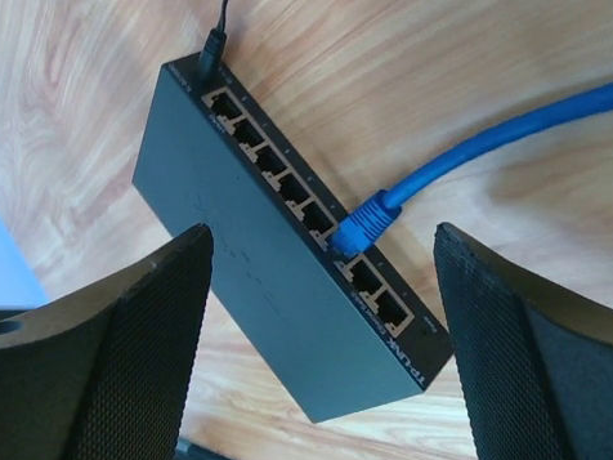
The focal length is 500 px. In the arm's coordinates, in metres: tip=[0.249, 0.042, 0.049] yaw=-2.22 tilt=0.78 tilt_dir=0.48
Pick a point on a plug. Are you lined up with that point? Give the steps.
Plug: at (359, 223)
Where the gripper would land if lowered vertically: (371, 197)
Error right in the picture ≈ -0.003 m
Error up in the picture ≈ -0.012 m
Picture right, in the arm's axes = (cos(yaw), sin(yaw)) = (cos(-2.22), sin(-2.22)) = (-0.605, -0.797)
Picture up, in the arm's axes = (-sin(yaw), cos(yaw)) = (0.797, -0.605)
Move = error right · picture right + error up · picture up = -0.003 · (-0.605, -0.797) + (-0.012) · (0.797, -0.605) = (-0.008, 0.010) m
Goal = tip + move = (0.249, 0.042) + (-0.008, 0.010) = (0.241, 0.052) m
Distance to move = √((-0.008)² + 0.010²) = 0.013 m
Lined up (within 0.02 m)? 0.013 < 0.02, so yes
